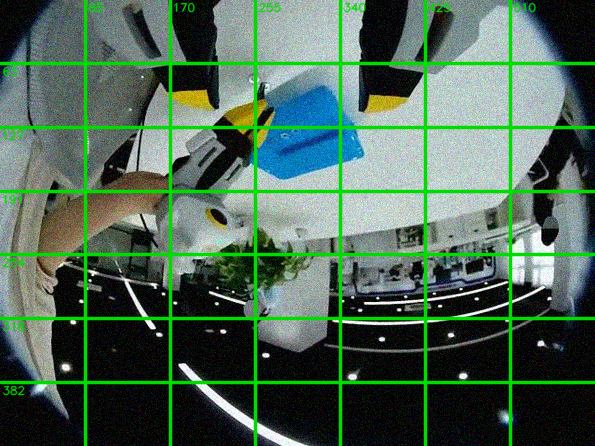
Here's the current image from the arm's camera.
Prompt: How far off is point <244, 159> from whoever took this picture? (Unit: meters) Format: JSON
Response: {"result_m": 0.228}

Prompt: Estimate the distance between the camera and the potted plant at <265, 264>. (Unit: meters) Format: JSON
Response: {"result_m": 0.726}

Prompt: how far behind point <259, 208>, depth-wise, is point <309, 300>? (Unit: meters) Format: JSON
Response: {"result_m": 2.237}

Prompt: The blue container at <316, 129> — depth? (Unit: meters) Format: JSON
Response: {"result_m": 0.306}

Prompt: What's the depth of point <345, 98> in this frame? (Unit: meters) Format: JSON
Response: {"result_m": 0.240}

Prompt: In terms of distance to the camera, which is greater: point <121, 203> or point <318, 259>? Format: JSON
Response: {"result": "point <318, 259>"}

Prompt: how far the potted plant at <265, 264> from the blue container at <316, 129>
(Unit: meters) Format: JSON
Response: {"result_m": 0.563}

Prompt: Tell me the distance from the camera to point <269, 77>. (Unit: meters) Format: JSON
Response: {"result_m": 0.214}

